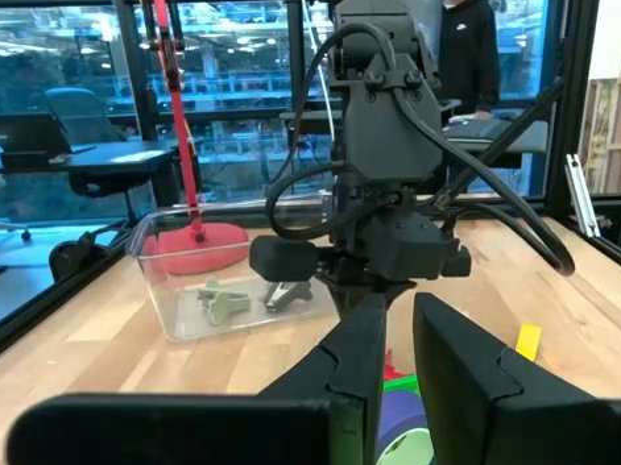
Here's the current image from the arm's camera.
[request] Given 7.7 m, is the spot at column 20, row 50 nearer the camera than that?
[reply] Yes
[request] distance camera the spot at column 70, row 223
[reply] The camera is 3.53 m from the spot at column 70, row 223.
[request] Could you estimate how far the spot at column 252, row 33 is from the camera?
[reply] Looks like 3.27 m.
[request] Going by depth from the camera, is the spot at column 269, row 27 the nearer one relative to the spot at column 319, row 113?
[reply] No
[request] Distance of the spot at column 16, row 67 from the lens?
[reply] Maybe 3.40 m.
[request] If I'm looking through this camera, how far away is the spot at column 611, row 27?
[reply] The spot at column 611, row 27 sits about 2.81 m away.
